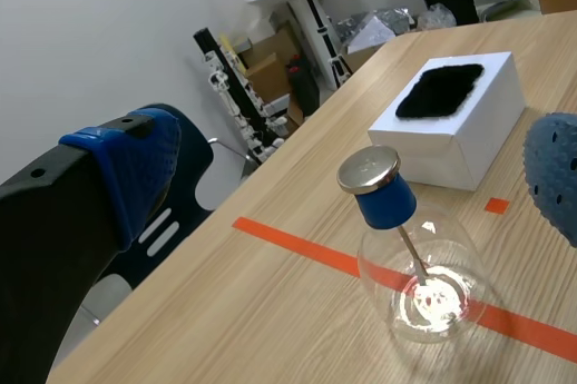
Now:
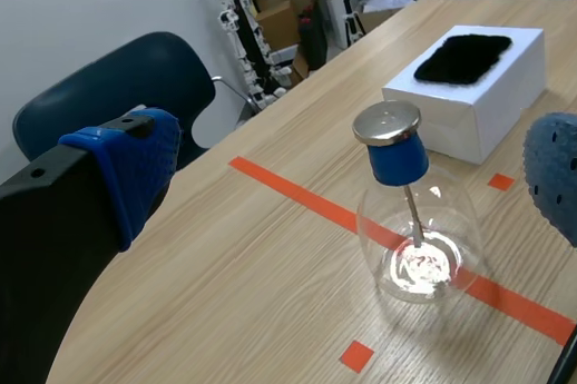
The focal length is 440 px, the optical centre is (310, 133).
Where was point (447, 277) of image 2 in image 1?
[458, 311]
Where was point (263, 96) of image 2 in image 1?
[262, 149]
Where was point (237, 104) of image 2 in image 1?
[238, 161]
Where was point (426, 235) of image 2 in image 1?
[430, 271]
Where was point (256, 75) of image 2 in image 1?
[253, 129]
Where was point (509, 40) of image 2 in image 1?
[481, 67]
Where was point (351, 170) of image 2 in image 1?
[351, 215]
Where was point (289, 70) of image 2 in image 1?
[284, 120]
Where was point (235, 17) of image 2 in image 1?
[224, 77]
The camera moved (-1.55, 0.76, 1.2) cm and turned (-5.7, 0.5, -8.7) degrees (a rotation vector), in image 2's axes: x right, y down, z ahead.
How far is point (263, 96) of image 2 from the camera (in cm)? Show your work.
Same point in image 1: (262, 149)
Lens distortion: small
With the camera's turn undone = (262, 149) rotated by (5.7, -0.5, 8.7) degrees = (259, 98)
Shift in x = 259 - 263 = -4 px, too small to triangulate
Depth ≈ 212.1 cm
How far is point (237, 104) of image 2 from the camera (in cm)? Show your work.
Same point in image 1: (238, 161)
Lens distortion: small
With the camera's turn undone = (238, 161) rotated by (5.7, -0.5, 8.7) degrees = (234, 106)
Shift in x = 234 - 237 = -3 px, too small to triangulate
Depth ≈ 217.1 cm
